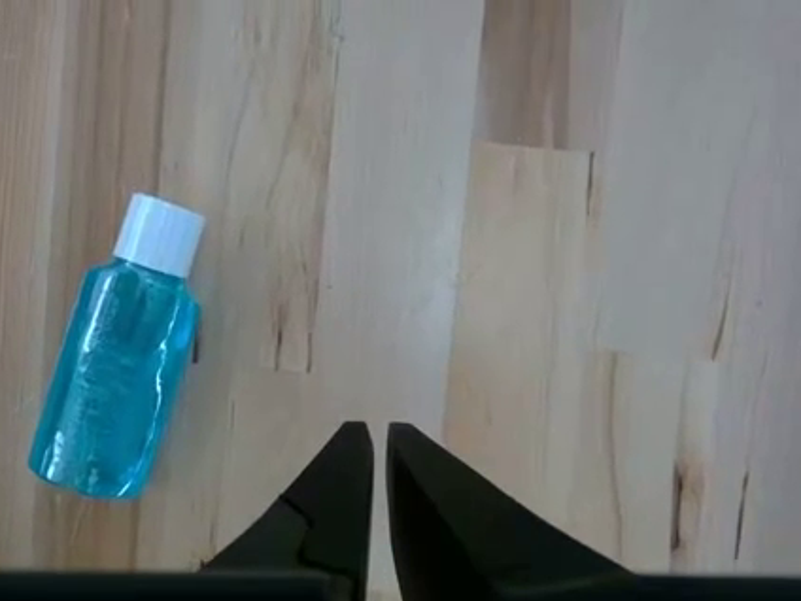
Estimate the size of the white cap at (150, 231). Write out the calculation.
Physical span ≈ 2.2 cm
Opposite edges: (123, 222), (196, 247)
Span in pixels = √((196 - 123)² + (247 - 222)²) = 77 px
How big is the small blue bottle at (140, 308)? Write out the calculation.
Physical span ≈ 9.1 cm
Opposite edges: (79, 493), (175, 204)
Span in pixels = √((175 - 79)² + (493 - 204)²) = 305 px
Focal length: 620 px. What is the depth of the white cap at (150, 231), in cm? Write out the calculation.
Distance = focal length · physical span / span in pixels = 620 · 2.2 / 77 = 17.7 cm
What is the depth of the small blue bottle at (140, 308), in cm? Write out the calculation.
Distance = focal length · physical span / span in pixels = 620 · 9.1 / 305 = 18.5 cm
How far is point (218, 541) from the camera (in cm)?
20.2
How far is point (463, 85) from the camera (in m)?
0.193
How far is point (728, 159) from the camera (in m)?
0.194
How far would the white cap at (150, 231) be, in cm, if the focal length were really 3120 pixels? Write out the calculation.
Distance = focal length · physical span / span in pixels = 3120 · 2.2 / 77 = 89.1 cm
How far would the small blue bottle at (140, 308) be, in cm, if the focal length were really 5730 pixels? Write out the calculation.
Distance = focal length · physical span / span in pixels = 5730 · 9.1 / 305 = 171.0 cm
